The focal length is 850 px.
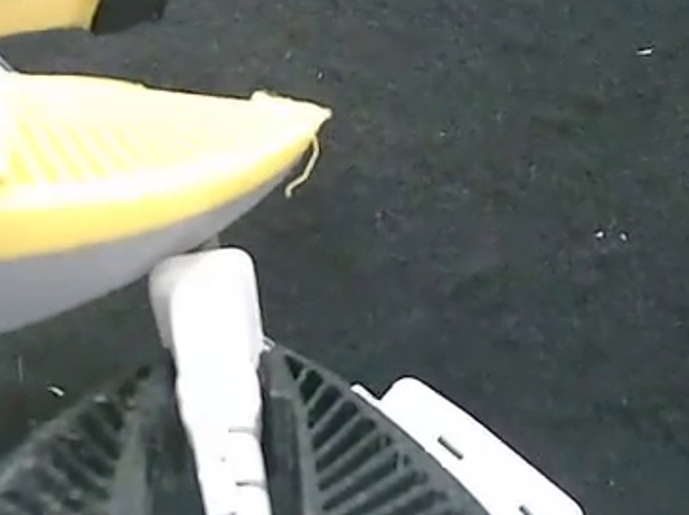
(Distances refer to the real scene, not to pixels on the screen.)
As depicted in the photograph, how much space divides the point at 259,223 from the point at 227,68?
4.8cm

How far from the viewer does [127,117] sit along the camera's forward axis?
0.11 metres

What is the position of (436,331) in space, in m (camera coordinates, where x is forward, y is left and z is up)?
(0.219, -0.023, -0.019)

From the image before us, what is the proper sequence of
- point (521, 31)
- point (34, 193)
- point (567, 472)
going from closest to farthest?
point (34, 193), point (567, 472), point (521, 31)

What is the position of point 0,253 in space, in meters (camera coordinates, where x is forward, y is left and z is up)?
(0.093, 0.038, 0.000)

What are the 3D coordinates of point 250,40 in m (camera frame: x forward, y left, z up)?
(0.242, 0.027, 0.062)

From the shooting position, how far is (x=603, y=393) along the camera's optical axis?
0.22 metres

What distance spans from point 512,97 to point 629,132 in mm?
34

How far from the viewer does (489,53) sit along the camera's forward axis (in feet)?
0.83

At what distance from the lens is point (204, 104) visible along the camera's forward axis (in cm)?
12.0

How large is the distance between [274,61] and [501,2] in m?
0.07

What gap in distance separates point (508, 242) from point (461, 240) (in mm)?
13

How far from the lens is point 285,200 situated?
0.23m

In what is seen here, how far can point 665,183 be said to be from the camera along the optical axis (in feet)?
0.81

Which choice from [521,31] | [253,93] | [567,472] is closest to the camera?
[567,472]

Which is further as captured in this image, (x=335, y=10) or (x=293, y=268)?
(x=335, y=10)

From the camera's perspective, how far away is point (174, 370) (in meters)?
0.12

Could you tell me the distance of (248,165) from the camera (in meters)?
0.12

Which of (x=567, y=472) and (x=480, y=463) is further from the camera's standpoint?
(x=567, y=472)

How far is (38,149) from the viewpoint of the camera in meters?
0.10

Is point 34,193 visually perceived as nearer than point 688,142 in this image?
Yes

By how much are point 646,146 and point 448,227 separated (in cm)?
6.5

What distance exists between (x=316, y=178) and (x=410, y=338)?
50 millimetres
